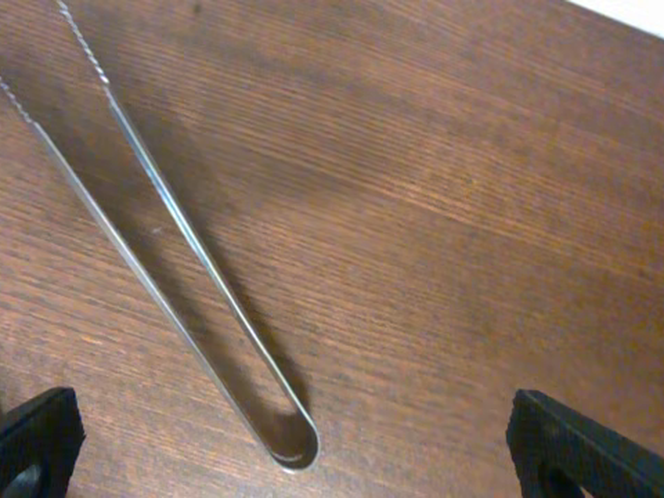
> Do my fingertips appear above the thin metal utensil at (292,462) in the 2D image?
yes
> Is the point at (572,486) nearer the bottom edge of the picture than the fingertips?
yes
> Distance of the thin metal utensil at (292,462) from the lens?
about 19.3 centimeters
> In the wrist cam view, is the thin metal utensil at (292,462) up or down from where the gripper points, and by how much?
9.4 centimeters down
